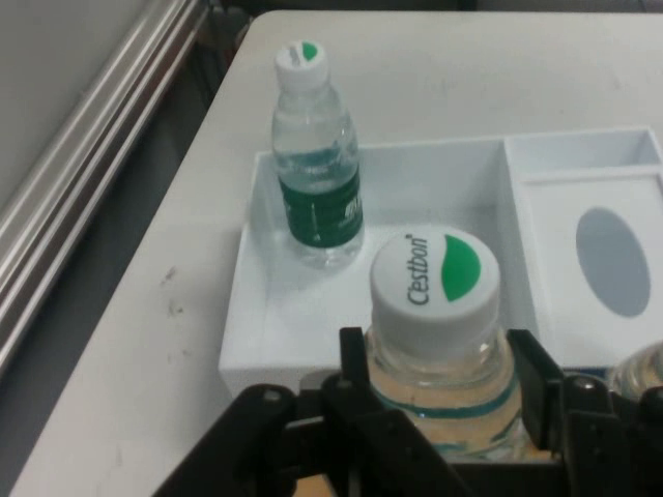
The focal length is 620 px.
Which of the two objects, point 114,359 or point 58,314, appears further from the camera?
point 58,314

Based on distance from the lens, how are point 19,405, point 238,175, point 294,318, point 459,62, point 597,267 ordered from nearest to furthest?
point 597,267 → point 294,318 → point 238,175 → point 459,62 → point 19,405

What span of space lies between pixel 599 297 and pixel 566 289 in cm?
1.9

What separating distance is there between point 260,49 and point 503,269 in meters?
0.412

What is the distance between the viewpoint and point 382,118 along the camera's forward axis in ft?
2.064

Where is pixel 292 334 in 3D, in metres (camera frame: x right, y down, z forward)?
(-0.030, 0.066, 0.474)

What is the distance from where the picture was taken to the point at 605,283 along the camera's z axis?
1.263ft

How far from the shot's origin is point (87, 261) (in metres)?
0.837

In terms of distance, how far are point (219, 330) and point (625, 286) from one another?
289 mm

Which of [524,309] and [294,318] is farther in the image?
[294,318]

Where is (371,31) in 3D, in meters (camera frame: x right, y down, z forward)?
(0.045, -0.250, 0.726)

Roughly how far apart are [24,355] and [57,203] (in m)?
0.190

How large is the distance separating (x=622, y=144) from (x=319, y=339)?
26.8cm

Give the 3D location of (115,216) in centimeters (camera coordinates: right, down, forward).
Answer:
(-31.0, -4.4, 90.2)

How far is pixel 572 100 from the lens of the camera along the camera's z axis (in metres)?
0.611

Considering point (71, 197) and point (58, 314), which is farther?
point (58, 314)

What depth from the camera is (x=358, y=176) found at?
45.9 cm

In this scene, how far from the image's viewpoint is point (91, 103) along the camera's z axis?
0.780 meters

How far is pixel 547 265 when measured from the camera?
39.8cm

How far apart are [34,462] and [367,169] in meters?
0.322

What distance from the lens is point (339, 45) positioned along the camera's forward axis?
2.355ft

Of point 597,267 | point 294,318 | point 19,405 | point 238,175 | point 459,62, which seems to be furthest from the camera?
point 19,405

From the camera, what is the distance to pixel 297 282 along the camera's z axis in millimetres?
504
